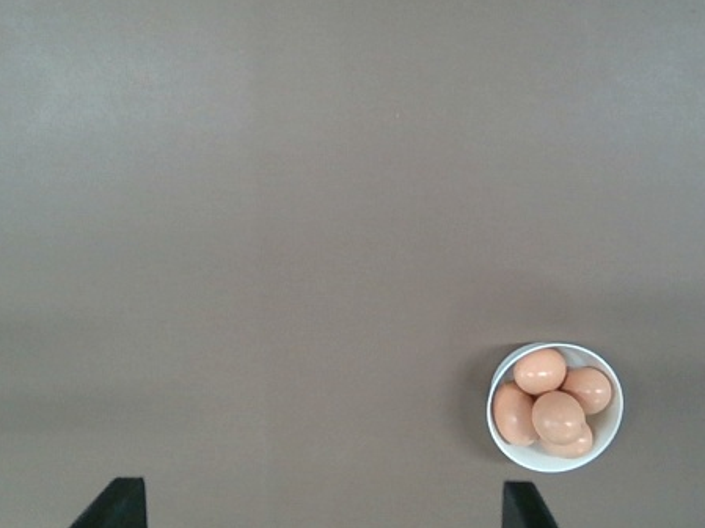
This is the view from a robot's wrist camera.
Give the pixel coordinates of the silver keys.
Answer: Can't see any silver keys.
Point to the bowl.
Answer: x=555, y=461
